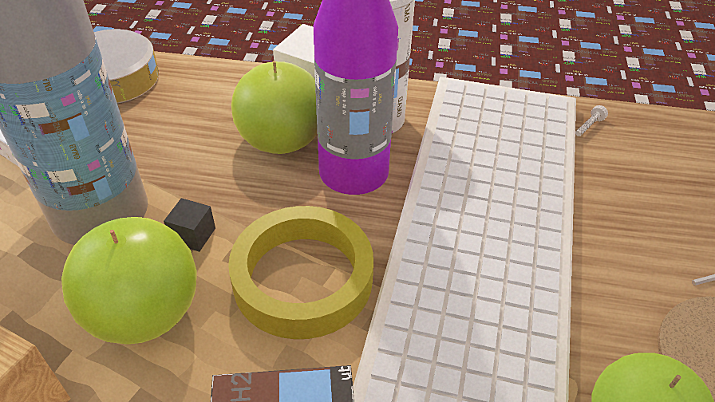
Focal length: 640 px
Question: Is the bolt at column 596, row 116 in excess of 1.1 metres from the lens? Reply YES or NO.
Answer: NO

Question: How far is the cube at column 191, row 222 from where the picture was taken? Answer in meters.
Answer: 0.468 metres

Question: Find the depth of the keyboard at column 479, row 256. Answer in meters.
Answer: 0.465 metres

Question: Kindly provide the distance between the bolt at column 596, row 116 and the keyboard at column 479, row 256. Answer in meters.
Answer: 0.215 metres

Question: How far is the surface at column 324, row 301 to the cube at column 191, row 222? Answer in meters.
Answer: 0.121 metres

